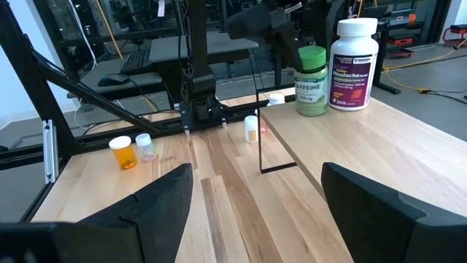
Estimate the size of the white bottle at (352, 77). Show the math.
Actual size ≈ 13.4 cm
Edges: (350, 110), (356, 18)
Apparent size = √((356 - 350)² + (110 - 18)²) = 92 px
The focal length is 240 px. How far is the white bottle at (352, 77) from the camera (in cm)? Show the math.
Distance = focal length · actual size / apparent size = 240 · 13.4 / 92 = 35.0 cm
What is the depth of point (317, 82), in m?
0.347
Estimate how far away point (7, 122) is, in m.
2.734
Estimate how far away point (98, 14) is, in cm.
318.4
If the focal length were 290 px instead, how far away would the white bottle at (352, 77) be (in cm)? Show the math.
Distance = focal length · actual size / apparent size = 290 · 13.4 / 92 = 42.2 cm
